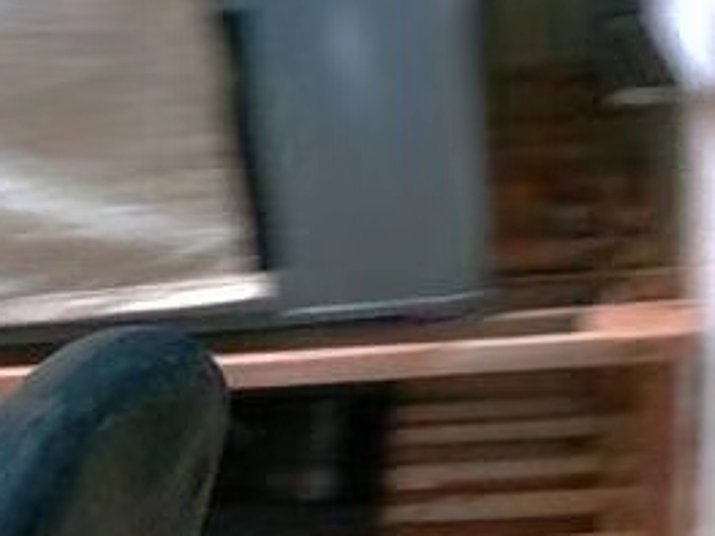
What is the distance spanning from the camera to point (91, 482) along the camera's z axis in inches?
3.01

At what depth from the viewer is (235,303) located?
55.2 cm

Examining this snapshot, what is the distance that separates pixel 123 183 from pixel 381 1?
0.484 ft

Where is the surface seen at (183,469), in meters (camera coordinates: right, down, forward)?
(-0.015, 0.017, 0.096)

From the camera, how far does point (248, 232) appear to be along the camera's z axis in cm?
53.5

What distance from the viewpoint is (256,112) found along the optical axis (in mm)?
507

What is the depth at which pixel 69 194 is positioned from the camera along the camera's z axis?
1.751 ft

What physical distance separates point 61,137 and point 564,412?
365mm

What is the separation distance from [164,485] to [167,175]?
1.447ft

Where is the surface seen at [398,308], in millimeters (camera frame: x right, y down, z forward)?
(21, 20, 553)

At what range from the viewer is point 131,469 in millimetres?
84

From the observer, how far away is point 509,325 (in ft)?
1.861

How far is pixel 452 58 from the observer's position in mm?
502

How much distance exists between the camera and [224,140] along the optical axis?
51.2cm

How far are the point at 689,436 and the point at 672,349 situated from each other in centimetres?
4.7

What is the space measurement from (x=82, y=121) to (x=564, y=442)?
0.376 meters

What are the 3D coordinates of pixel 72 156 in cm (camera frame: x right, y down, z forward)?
(-13.0, -5.1, 52.4)
